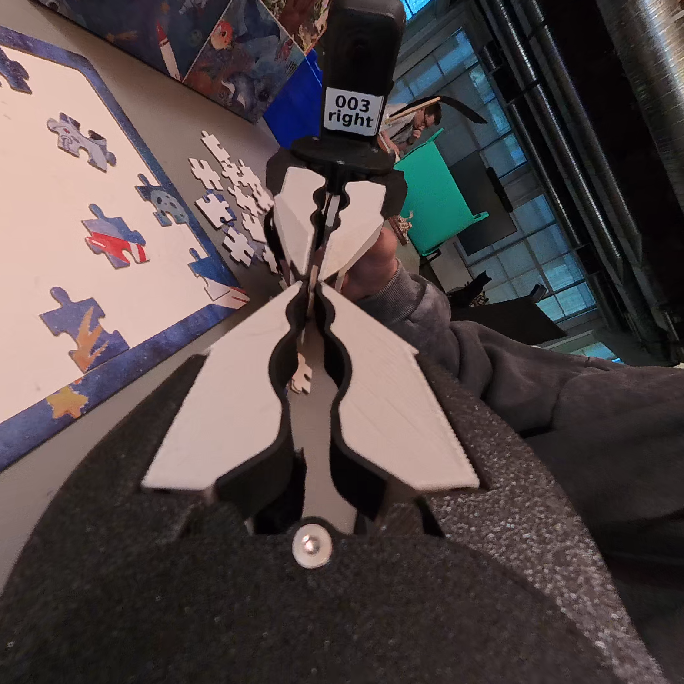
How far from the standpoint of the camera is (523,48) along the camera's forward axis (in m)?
4.626

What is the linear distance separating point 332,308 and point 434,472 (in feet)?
0.209

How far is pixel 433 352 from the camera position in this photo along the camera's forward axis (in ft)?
1.361

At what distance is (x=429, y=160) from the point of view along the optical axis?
141.7 centimetres

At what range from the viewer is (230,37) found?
33.7 cm

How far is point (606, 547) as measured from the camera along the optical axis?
0.320 m

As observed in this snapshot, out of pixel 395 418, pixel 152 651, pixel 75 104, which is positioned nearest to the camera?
pixel 152 651

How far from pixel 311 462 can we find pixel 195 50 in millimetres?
405

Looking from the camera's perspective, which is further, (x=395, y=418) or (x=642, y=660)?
(x=395, y=418)

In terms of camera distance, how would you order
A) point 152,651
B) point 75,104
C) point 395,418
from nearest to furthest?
point 152,651 → point 395,418 → point 75,104

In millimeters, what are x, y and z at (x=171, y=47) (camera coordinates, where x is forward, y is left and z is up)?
(302, 162, 280)

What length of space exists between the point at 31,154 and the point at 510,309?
158.1 centimetres

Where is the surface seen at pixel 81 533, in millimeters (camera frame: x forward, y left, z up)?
(56, 42, -31)

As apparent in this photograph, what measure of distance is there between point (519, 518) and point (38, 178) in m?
0.244

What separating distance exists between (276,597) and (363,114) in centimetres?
27.2

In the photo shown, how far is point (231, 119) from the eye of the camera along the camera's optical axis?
41.7 cm

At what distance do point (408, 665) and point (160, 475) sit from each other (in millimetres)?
48

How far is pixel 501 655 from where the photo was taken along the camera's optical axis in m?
0.046

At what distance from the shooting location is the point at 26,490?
0.121 meters

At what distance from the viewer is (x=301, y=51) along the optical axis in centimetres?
42.2

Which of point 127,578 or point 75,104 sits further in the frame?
point 75,104

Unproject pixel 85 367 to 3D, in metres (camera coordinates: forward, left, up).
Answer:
(0.153, 0.118, -0.011)
